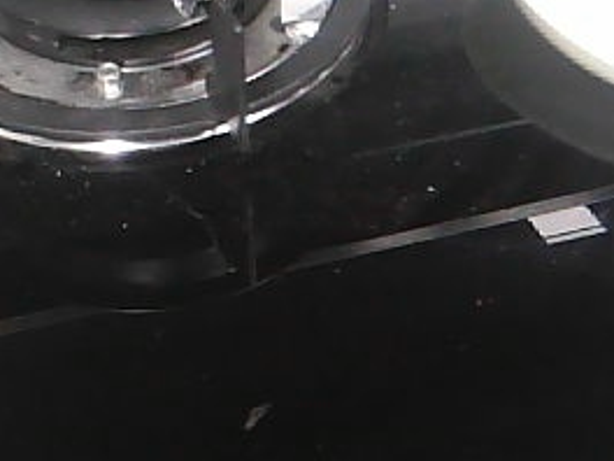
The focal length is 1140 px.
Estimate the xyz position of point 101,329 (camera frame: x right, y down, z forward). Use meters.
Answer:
(-0.058, 0.028, 0.321)

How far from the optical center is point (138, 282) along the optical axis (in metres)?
0.332

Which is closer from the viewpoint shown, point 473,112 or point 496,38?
point 473,112

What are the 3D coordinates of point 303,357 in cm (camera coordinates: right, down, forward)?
(-0.1, 3.5, 31.4)

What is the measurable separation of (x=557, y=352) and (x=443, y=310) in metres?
0.034

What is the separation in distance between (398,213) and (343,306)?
4.0 centimetres

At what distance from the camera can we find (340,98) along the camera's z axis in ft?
1.264

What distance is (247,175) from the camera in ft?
1.184

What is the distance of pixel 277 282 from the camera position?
13.06 inches

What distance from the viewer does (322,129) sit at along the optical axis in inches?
14.77

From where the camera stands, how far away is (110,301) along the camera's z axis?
1.076ft

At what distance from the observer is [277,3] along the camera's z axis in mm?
404

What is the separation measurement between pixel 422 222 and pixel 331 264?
1.28 inches

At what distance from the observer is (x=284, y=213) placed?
0.350 metres

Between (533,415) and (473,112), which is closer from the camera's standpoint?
(533,415)

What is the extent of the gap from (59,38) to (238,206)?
8.4 centimetres

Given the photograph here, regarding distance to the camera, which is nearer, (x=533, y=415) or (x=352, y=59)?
(x=533, y=415)
